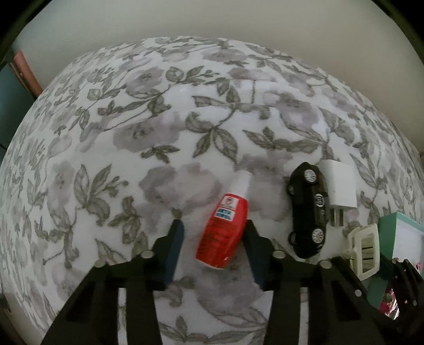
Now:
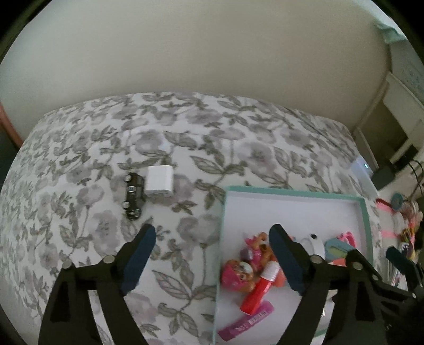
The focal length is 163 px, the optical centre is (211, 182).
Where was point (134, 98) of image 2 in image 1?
[233, 44]
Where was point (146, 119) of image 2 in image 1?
[270, 74]
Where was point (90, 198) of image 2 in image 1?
[183, 194]
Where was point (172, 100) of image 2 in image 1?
[294, 64]
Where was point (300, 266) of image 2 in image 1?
on the gripper
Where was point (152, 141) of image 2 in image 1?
[304, 112]
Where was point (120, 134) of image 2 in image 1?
[236, 83]
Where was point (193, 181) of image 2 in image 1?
[359, 193]
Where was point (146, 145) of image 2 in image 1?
[296, 116]
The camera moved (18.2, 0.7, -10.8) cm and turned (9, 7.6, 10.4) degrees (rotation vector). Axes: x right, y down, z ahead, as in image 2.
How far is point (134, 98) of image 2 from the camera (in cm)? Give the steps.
Match in image 1: (233, 44)
Lens distortion: too large to triangulate
Depth by eye ≈ 37.9 cm
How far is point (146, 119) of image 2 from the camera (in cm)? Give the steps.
Match in image 1: (270, 74)
Lens distortion: too large to triangulate
Depth by eye ≈ 33.3 cm
